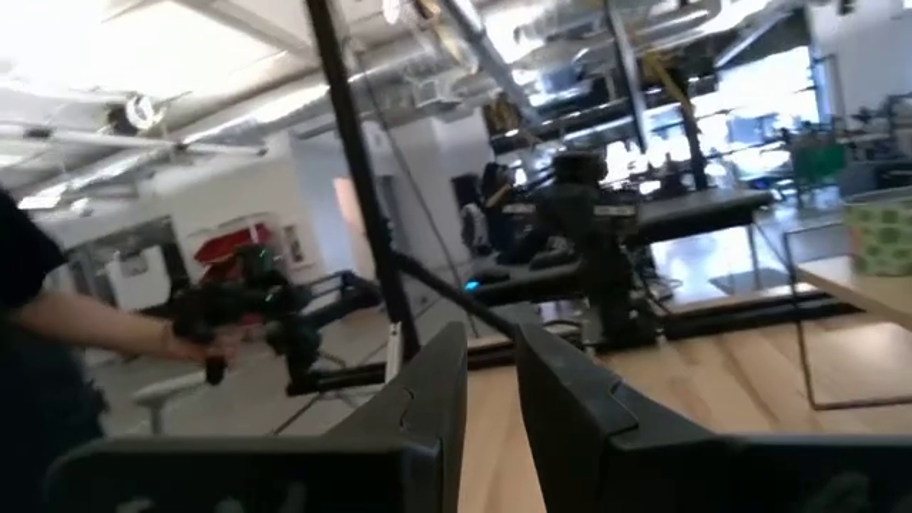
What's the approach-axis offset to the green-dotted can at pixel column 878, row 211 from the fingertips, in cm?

Approx. 24.1 cm.

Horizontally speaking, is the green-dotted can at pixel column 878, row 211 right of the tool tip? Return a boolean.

True

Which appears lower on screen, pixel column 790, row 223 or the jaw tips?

The jaw tips.

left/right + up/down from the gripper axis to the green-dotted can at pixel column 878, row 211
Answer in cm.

Right 30.8 cm, then down 3.1 cm.

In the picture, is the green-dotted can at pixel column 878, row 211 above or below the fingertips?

Above.

